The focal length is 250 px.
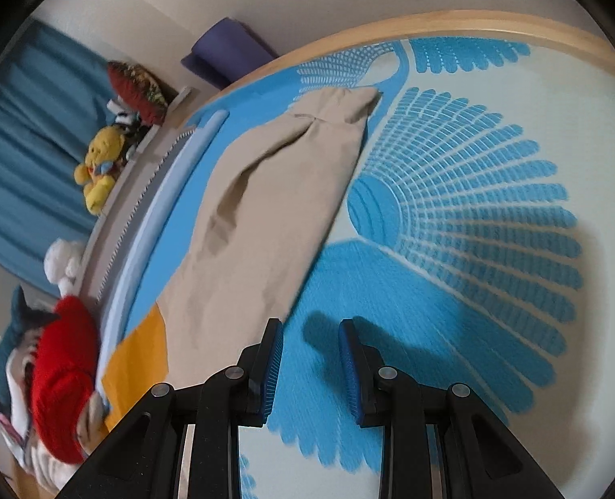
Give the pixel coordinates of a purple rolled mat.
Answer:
(226,52)

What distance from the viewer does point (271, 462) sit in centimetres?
11.1

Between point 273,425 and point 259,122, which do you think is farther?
point 259,122

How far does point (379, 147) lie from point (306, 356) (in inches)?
5.91

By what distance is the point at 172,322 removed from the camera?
236mm

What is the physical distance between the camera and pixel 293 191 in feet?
0.595

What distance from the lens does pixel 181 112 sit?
2.727 ft

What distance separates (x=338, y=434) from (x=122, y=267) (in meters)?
0.812

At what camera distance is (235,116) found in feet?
1.418

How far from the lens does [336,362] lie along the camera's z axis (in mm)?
121

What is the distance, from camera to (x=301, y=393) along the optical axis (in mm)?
124

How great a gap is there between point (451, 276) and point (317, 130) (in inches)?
6.03

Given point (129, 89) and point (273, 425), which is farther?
point (129, 89)

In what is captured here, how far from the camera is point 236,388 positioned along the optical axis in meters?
0.070

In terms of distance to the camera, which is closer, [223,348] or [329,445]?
[329,445]

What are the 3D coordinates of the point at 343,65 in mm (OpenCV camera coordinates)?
(41, -211, 225)

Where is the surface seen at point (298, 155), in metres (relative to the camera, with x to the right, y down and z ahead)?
(-0.008, -0.075, 0.190)

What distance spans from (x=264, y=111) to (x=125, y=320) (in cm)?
47.7
